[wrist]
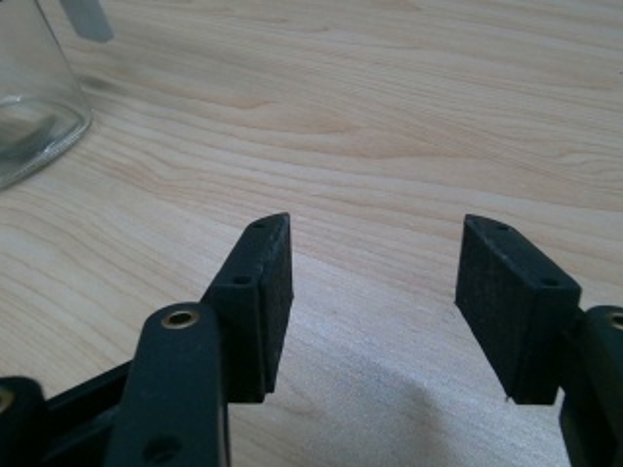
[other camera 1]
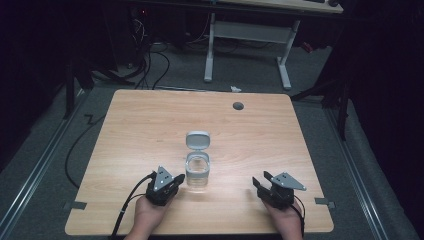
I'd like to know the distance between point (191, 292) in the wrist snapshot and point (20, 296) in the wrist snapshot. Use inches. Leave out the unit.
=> 2.4
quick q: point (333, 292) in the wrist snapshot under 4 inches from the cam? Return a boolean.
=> False
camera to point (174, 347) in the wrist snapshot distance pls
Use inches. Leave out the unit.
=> 2.5
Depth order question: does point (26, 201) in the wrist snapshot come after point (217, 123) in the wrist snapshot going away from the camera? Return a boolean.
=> False
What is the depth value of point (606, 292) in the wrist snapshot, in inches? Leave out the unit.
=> 5.8
